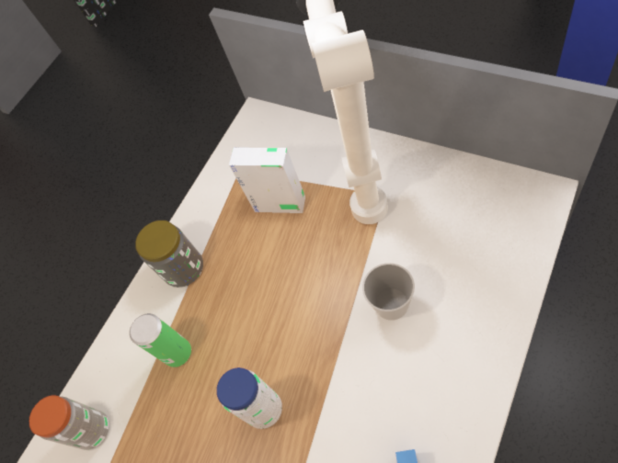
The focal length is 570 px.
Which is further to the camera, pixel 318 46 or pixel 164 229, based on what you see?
pixel 164 229

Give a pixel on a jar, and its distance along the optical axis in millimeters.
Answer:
(248, 398), 806 millimeters

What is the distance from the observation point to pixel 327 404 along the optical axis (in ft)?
3.050

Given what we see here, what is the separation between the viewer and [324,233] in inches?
42.67

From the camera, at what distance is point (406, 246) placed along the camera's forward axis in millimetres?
1037

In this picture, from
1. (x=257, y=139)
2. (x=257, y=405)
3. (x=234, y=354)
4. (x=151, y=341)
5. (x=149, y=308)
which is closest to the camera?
(x=257, y=405)

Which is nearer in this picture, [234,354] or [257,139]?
[234,354]

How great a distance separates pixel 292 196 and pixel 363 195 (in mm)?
138

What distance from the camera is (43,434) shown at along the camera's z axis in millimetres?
867

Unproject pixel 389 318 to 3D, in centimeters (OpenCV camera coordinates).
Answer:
(13.7, 14.8, 96.0)

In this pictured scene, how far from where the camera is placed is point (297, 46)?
106.6cm

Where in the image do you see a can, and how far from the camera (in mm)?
[160,340], 915 mm

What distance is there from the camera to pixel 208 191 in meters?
1.189

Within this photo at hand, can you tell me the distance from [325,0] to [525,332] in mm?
615

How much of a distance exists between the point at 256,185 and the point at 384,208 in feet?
0.790

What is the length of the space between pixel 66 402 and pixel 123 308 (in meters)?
0.237

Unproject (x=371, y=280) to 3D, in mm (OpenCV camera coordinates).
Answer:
(105, 83, 956)

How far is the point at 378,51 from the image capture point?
980 millimetres

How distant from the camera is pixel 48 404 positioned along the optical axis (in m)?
0.889
